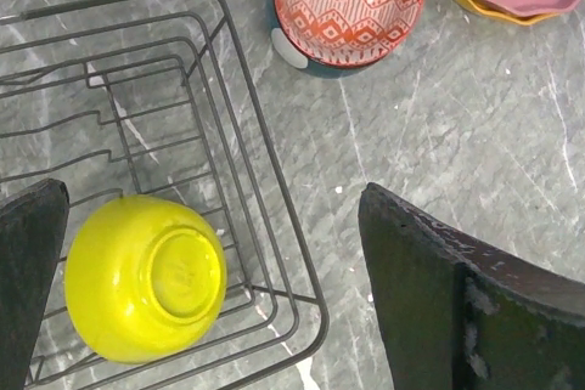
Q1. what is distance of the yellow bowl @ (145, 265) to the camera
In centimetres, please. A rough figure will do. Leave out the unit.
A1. 31

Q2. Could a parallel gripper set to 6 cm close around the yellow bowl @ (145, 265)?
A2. No.

